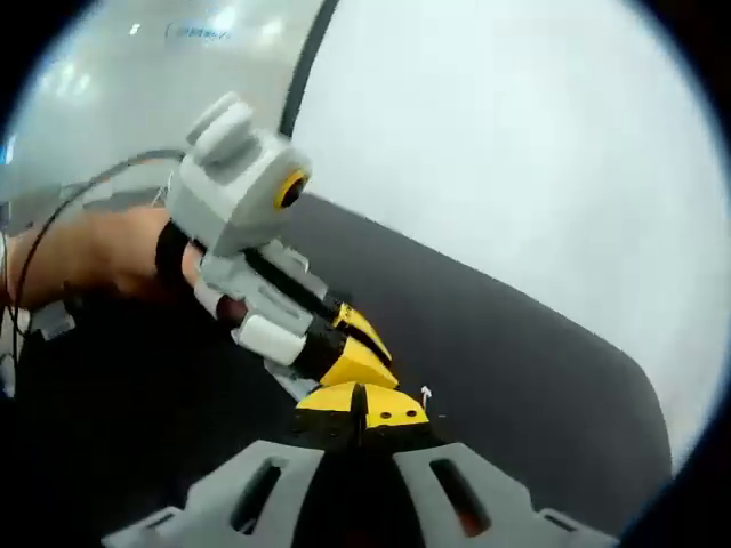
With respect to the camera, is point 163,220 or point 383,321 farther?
point 383,321

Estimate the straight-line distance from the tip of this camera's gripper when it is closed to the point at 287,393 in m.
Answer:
0.062

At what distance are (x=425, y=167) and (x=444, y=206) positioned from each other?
0.100m

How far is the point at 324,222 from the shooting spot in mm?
493

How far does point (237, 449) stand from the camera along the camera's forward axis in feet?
0.286

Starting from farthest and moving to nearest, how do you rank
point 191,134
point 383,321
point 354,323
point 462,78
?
point 462,78, point 383,321, point 354,323, point 191,134

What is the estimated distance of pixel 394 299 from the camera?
10.57 inches

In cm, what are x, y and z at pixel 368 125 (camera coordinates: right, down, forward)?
(1.2, -39.9, 56.0)

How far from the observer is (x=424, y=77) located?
42.1 centimetres

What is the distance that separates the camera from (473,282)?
378 mm

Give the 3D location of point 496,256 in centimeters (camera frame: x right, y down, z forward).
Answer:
(26.2, -3.4, 42.6)

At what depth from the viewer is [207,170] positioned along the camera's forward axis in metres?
0.096

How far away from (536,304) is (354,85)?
2.403 feet

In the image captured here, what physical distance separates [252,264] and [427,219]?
43.9cm

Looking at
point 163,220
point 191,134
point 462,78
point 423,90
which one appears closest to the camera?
point 191,134

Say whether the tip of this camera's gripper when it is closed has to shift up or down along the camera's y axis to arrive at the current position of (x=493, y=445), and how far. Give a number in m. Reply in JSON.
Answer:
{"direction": "down", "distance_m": 0.060}

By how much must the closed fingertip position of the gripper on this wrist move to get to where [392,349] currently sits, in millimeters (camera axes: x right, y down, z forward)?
(12, 7, 63)

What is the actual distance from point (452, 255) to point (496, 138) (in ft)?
0.875

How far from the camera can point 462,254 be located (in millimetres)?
476

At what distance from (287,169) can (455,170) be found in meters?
0.433

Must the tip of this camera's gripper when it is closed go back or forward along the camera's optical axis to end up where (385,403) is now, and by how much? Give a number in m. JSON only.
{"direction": "back", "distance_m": 0.041}

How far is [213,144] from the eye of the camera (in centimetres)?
8.6

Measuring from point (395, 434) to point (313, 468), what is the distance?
0.030m

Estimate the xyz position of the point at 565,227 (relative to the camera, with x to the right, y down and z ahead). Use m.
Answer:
(0.366, -0.083, 0.318)

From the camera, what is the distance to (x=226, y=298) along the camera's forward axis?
0.353 feet

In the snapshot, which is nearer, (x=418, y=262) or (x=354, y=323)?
(x=354, y=323)

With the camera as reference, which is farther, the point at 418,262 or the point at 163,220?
the point at 418,262
